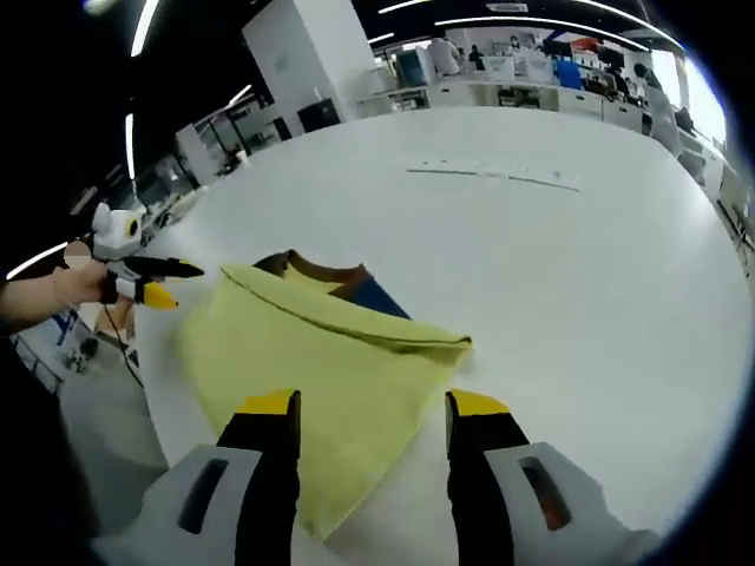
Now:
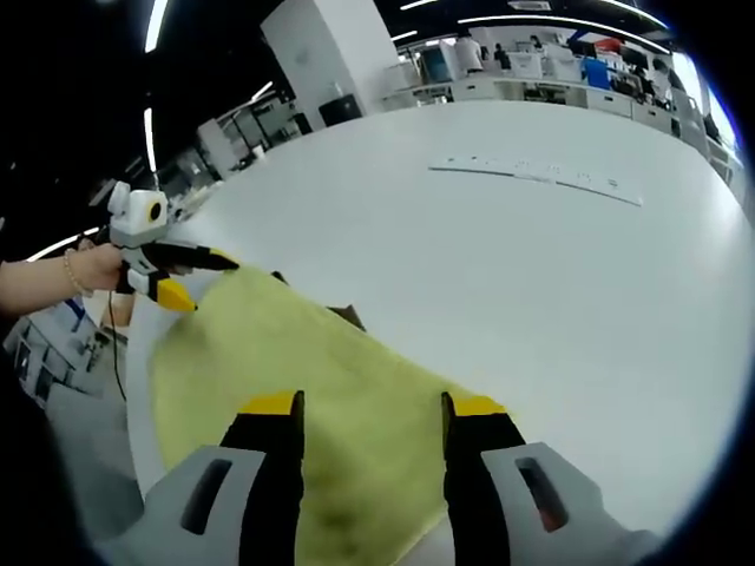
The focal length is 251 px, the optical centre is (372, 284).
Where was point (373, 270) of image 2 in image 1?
[372, 243]
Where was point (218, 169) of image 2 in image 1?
[196, 174]
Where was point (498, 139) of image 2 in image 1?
[465, 144]
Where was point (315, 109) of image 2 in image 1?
[294, 113]
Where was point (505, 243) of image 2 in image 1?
[466, 220]
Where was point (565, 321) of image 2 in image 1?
[508, 264]
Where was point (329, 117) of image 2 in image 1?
[308, 121]
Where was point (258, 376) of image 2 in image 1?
[293, 321]
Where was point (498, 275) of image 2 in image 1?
[461, 240]
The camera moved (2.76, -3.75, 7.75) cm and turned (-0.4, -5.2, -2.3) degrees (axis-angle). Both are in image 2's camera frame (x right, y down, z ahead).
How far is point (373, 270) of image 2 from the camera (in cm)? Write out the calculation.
In image 1: (372, 243)
Lens distortion: small
With the camera's turn undone = (372, 243) rotated by (0.4, 5.2, 2.3) degrees = (397, 242)
Parallax in y = 242 - 270 = -28 px
Pixels from centre = 242 - 284 = -42 px
Depth = (focal length · move down - pixels from centre · move ahead) / parallax = (251 · (-3.75) - (-42) · 7.75) / (-28) = (-941.25 - (-325.5)) / (-28) = -615.75 / (-28) = 22.0 cm
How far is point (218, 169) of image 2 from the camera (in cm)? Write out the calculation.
In image 1: (196, 174)
Lens distortion: too large to triangulate
Depth ≈ 490.3 cm
